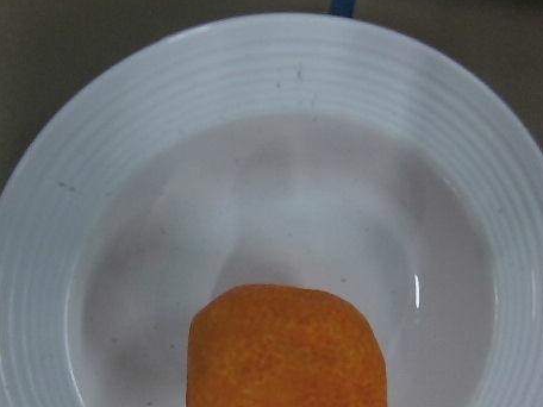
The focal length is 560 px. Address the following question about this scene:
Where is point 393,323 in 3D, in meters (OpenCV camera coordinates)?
(0.056, 0.055, 0.255)

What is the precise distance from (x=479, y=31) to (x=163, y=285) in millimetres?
182

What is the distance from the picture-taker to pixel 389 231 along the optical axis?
247 millimetres

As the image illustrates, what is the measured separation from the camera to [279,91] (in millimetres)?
221

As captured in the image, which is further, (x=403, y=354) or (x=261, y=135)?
(x=403, y=354)

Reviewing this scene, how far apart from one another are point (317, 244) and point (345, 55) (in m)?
0.082

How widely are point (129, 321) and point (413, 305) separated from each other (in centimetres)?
12.7

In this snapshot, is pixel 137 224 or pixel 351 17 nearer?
pixel 137 224

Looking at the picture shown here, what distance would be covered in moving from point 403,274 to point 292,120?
0.086 metres

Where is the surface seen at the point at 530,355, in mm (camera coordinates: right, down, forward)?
(110, 65, 237)

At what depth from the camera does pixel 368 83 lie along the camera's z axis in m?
0.224

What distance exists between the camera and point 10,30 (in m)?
0.238

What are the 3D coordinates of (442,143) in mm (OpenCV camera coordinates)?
(70, -24, 231)

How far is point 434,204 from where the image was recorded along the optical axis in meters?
0.240

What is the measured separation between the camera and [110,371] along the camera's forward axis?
22.9cm

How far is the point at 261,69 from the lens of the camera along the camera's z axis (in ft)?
0.711

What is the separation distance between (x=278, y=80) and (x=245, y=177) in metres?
0.042

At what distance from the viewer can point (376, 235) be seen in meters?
0.249

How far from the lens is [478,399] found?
0.241 metres

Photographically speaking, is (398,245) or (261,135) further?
(398,245)

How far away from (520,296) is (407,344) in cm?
5.2
